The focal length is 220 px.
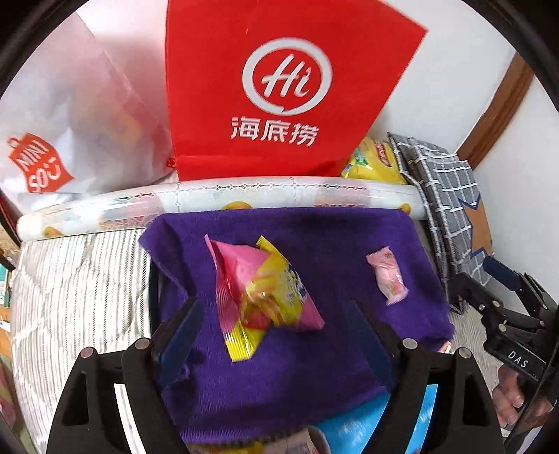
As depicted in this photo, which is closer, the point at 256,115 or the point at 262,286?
the point at 262,286

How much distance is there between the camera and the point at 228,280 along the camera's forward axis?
0.162 metres

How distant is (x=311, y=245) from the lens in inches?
9.74

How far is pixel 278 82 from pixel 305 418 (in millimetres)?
295

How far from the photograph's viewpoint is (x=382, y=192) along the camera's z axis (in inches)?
10.52

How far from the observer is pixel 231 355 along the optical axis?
0.519 ft

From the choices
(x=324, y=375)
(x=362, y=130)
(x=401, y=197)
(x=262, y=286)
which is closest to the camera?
(x=262, y=286)

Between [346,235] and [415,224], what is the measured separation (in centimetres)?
18.2

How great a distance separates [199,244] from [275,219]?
0.084m

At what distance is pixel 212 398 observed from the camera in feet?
0.484

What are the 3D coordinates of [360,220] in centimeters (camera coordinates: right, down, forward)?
(10.8, -2.9, 25.9)

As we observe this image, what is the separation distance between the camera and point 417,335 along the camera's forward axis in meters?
0.214

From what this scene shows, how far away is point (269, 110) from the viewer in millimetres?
186

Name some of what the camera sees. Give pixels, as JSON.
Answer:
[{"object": "white retail bag", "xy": [73, 115]}]

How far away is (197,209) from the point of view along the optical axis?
20.3cm

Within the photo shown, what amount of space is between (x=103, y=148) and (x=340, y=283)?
0.972ft

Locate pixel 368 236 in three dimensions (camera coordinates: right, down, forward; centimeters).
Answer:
(12.2, -0.8, 26.5)

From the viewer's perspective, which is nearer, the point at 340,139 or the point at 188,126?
the point at 188,126
